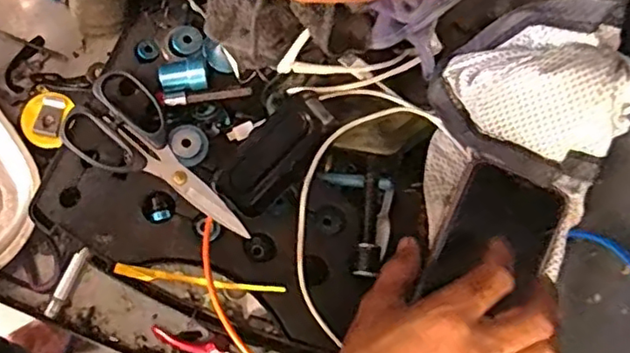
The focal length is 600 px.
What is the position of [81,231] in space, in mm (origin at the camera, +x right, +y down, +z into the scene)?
(-192, 46, 471)

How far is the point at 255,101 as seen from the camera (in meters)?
0.514

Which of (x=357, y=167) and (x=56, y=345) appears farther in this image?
(x=56, y=345)

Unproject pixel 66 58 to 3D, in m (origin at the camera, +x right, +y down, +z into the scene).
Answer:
(-0.243, -0.115, 0.549)

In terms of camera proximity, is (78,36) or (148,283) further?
(78,36)

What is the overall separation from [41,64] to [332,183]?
11.83 inches

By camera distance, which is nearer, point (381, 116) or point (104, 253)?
point (104, 253)

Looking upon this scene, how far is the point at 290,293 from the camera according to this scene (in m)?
0.478

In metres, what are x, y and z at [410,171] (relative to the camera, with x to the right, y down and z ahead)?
(0.076, -0.005, 0.532)

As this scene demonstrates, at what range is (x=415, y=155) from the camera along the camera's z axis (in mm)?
531

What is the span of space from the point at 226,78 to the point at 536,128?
0.242m

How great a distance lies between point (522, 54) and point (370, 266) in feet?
0.624

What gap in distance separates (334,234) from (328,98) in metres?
0.114

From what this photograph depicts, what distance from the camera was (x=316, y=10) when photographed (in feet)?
1.465

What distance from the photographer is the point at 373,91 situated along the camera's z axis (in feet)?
1.663

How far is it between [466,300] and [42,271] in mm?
351

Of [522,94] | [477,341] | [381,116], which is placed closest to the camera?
[477,341]

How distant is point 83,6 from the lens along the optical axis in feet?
1.595

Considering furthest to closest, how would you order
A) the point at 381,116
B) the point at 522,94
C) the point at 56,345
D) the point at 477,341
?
the point at 56,345 → the point at 381,116 → the point at 522,94 → the point at 477,341

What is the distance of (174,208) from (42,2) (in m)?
0.257

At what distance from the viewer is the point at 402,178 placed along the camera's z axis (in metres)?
0.534

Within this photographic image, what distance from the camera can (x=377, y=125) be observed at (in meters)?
0.515

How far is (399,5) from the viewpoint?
0.445m
